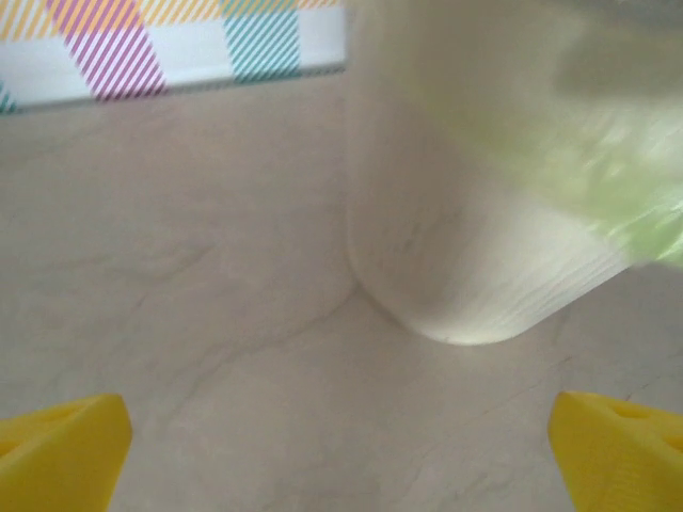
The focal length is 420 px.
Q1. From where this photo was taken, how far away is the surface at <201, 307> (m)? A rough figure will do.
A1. 0.38 metres

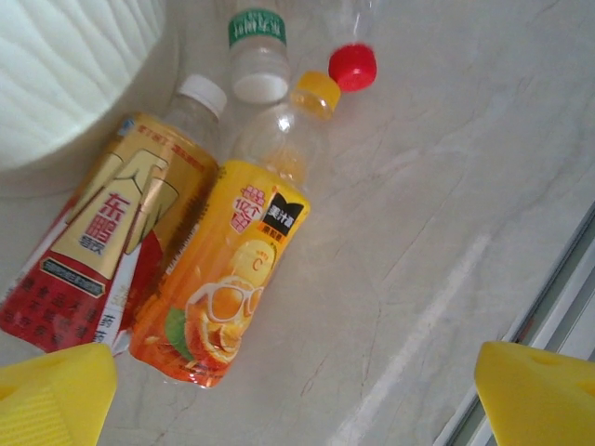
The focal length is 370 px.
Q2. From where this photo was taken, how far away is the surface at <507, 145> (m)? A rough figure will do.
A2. 0.28 metres

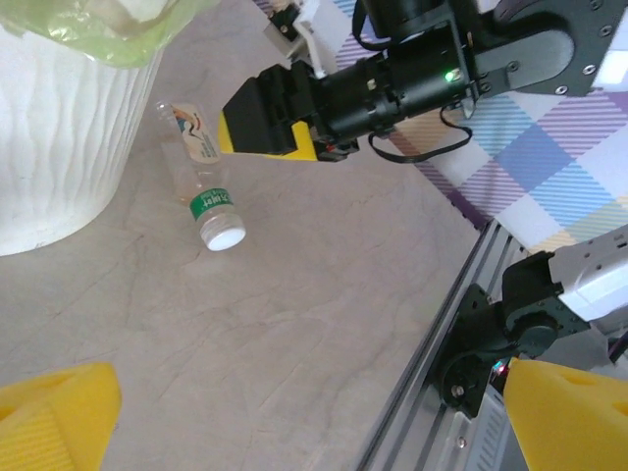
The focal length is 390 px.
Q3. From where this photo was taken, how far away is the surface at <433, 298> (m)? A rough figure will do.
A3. 0.51 metres

